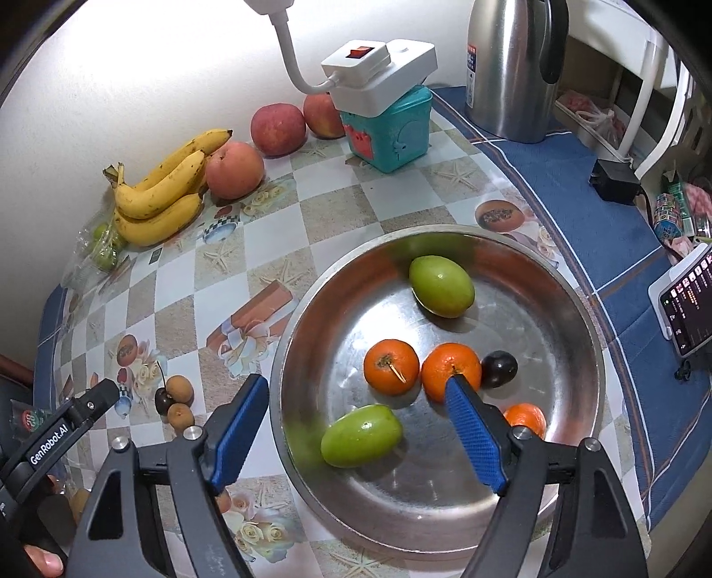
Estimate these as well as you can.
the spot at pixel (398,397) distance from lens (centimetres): 18.4
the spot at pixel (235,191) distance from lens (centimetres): 27.3
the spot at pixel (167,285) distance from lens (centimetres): 26.3
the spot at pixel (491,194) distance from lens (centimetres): 23.4
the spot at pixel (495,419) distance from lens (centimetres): 7.5
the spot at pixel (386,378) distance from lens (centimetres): 16.3
